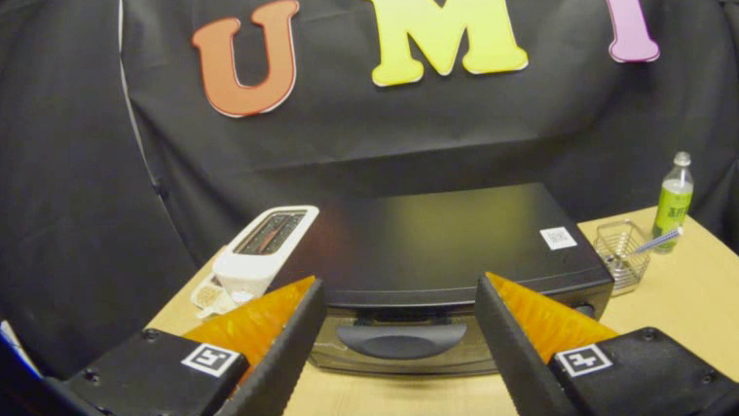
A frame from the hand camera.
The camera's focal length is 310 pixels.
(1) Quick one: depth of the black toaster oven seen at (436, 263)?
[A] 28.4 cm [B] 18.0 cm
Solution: A
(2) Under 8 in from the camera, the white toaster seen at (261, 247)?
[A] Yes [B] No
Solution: B
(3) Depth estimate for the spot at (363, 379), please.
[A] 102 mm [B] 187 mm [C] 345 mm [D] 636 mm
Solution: C
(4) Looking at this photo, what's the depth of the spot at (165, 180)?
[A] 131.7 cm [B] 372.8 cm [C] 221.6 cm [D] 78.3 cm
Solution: D
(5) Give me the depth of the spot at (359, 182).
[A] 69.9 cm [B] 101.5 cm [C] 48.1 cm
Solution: A
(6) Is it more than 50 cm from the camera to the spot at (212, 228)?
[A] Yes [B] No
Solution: A
